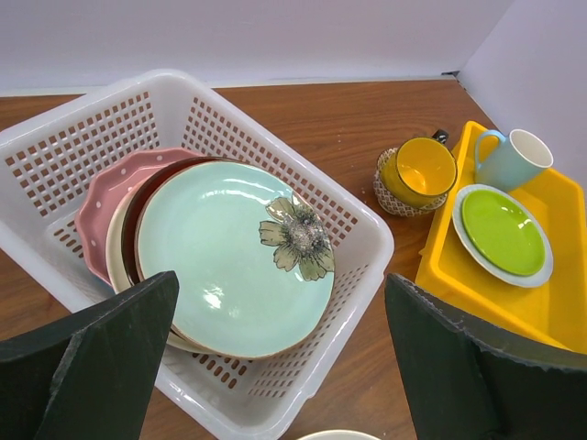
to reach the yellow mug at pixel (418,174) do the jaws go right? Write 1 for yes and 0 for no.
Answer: 1
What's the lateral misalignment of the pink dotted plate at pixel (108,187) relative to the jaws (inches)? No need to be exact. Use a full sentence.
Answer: The horizontal offset in the image from the tool tip to the pink dotted plate at pixel (108,187) is 8 inches left.
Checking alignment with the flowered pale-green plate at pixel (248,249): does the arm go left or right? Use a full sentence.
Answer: For alignment with the flowered pale-green plate at pixel (248,249), the direction of travel is left.
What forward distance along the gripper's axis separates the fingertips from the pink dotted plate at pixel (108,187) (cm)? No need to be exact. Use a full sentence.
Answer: The gripper's remaining advance to be level with the pink dotted plate at pixel (108,187) is 20 centimetres.
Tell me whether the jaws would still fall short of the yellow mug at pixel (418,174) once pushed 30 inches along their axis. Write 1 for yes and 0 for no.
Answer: 0
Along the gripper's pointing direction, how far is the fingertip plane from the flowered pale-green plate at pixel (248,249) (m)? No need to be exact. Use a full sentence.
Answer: In the gripper's forward direction, the gap from the tips to the flowered pale-green plate at pixel (248,249) measures 0.14 metres.
